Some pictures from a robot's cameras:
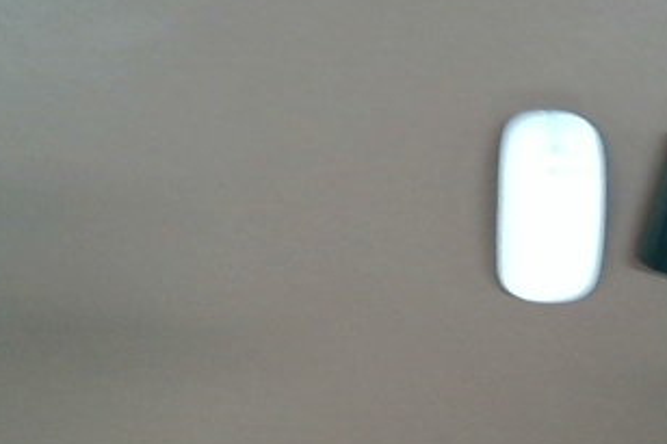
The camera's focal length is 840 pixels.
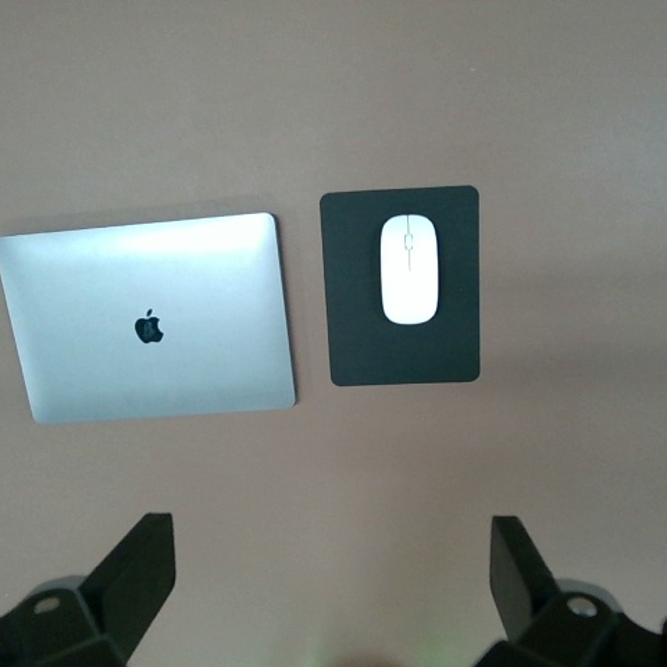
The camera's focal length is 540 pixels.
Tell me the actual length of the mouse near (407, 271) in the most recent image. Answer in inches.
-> 5 inches
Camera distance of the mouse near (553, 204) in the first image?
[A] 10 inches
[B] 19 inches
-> B
